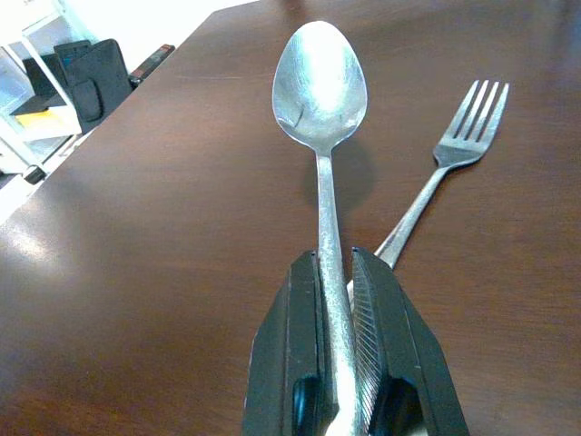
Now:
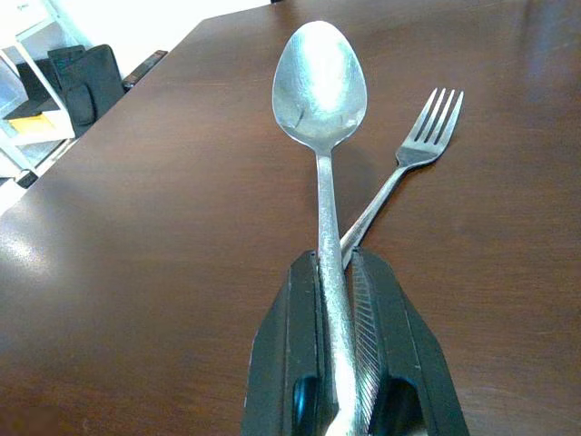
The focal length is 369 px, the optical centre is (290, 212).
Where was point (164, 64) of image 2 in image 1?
[171, 58]
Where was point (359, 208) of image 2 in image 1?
[396, 213]
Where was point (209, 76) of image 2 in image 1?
[222, 70]
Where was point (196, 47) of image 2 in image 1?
[207, 40]
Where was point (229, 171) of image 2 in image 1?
[248, 170]
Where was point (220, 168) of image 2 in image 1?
[238, 167]
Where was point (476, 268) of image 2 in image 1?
[536, 283]
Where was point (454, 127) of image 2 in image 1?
[498, 123]
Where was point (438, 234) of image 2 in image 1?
[489, 243]
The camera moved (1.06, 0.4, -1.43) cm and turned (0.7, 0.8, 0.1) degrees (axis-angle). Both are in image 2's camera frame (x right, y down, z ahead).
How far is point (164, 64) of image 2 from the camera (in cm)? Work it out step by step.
In image 1: (171, 58)
Lens distortion: small
Corrected for the turn = (171, 58) rotated by (-0.7, -0.8, -0.1) degrees = (166, 63)
Shift in x = 166 - 164 = 2 px, too small to triangulate
Depth by eye ≈ 43.0 cm
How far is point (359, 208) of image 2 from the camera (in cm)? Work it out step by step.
In image 1: (396, 213)
Lens distortion: small
Corrected for the turn = (396, 213) rotated by (-0.7, -0.8, -0.1) degrees = (390, 217)
Shift in x = 390 - 359 = 31 px
Pixels from centre = 390 - 290 = 100 px
Depth = (focal length × move right - pixels from centre × move ahead) / shift = (369 × 1.06 - 100 × (-1.43)) / 31 = (391.14 - (-143)) / 31 = 534.14 / 31 = 17.2 cm
